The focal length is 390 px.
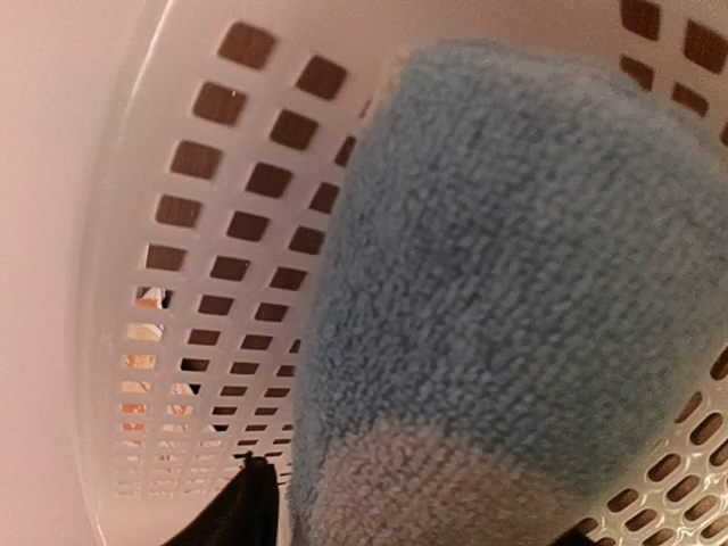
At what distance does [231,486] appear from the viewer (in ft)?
0.244

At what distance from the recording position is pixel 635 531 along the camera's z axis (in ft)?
0.260

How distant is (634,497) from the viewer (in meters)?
0.083
